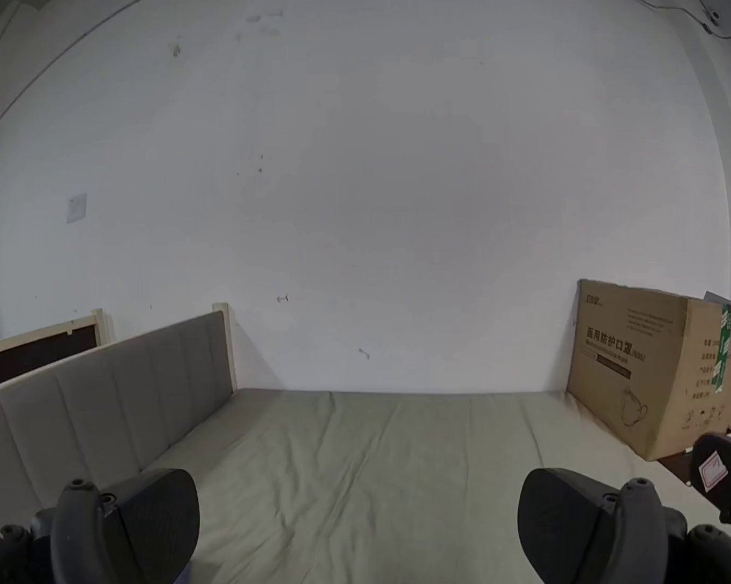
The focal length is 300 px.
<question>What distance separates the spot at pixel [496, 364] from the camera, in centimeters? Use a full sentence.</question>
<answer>The range from the camera to the spot at pixel [496, 364] is 117.7 cm.</answer>
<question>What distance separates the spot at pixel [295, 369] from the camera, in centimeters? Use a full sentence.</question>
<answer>The range from the camera to the spot at pixel [295, 369] is 123.5 cm.</answer>
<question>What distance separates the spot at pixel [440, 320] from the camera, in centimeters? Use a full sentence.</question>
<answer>The range from the camera to the spot at pixel [440, 320] is 118.0 cm.</answer>
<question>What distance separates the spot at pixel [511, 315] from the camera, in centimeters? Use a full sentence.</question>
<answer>The range from the camera to the spot at pixel [511, 315] is 115.9 cm.</answer>
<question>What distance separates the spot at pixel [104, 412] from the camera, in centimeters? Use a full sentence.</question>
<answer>The range from the camera to the spot at pixel [104, 412] is 51.1 cm.</answer>
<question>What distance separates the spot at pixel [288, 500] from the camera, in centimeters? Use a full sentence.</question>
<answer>The range from the camera to the spot at pixel [288, 500] is 56.0 cm.</answer>
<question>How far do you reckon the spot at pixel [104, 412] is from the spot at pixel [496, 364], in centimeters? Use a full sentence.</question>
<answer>A straight line from the spot at pixel [104, 412] to the spot at pixel [496, 364] would be 135.7 cm long.</answer>
